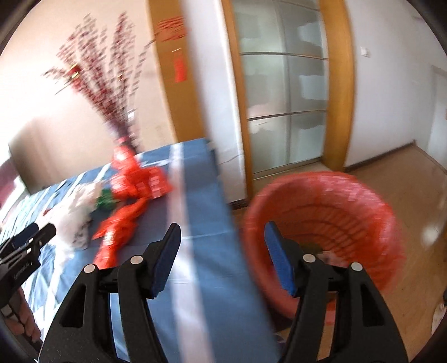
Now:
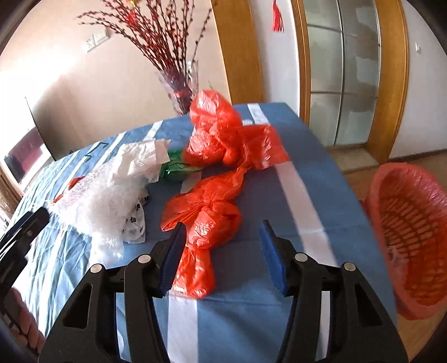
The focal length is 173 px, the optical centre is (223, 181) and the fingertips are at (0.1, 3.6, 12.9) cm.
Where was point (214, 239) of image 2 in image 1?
[115, 244]
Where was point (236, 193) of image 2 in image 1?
[133, 215]
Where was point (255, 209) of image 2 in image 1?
[148, 224]
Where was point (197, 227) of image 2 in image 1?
[107, 236]
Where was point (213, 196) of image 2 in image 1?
[119, 217]
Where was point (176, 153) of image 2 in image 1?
[108, 190]
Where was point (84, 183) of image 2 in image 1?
[52, 213]
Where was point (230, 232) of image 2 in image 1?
[125, 239]
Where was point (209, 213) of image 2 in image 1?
[113, 228]
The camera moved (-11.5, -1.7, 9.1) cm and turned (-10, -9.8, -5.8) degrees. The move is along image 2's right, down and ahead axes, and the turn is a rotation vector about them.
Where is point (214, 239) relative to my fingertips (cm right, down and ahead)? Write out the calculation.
Match in image 1: (115, 244)
Lens distortion: too large to triangulate
Depth by eye ≈ 14.5 cm
Right of the camera ≈ -0.8 cm
Down from the camera ≈ 5.1 cm
Offset = (right, down, depth) − fingertips = (-0.8, 5.1, 14.5) − (0.1, 3.6, 12.9) = (-0.9, 1.5, 1.6) cm
Between the fingers? maybe
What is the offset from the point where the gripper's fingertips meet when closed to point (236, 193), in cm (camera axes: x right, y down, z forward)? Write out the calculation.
Match in image 1: (133, 215)
Lens distortion: too large to triangulate
Depth by eye ≈ 18.3 cm
Right of the camera = (x − centre x) × depth / focal length = (236 − 223) × 18.3 / 173 = 1.4 cm
Down from the camera = (y − centre y) × depth / focal length = (193 − 181) × 18.3 / 173 = 1.3 cm
Offset = (right, down, depth) − fingertips = (1.4, 1.3, 18.3) − (0.1, 3.6, 12.9) = (1.3, -2.3, 5.4) cm
Between the fingers? no
